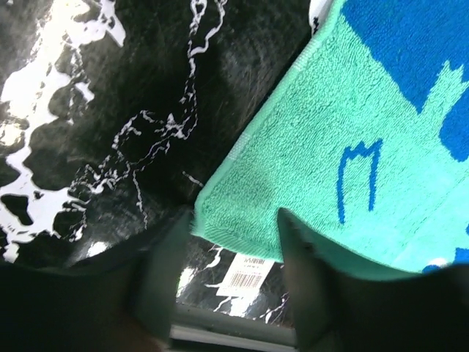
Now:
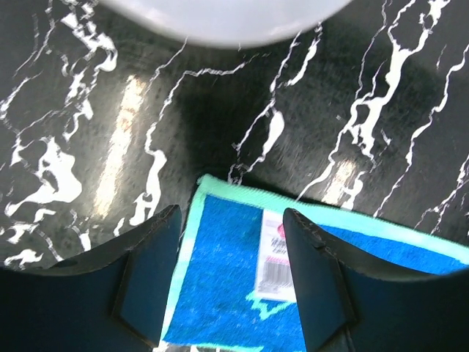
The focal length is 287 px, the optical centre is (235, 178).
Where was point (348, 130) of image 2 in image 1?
out of view
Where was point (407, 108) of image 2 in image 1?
out of view
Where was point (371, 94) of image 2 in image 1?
out of view
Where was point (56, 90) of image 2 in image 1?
out of view
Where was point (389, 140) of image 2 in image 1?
out of view
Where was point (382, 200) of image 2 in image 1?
out of view
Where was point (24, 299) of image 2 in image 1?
on the gripper
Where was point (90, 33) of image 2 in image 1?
out of view
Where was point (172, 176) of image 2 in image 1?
out of view
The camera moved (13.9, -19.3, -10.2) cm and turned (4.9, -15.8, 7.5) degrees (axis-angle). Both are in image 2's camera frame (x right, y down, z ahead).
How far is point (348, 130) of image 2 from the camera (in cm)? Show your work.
Same point in image 1: out of view, so can't triangulate
Depth: about 17.4 cm
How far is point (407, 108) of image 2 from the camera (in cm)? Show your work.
Same point in image 1: out of view, so can't triangulate
Depth: about 17.2 cm
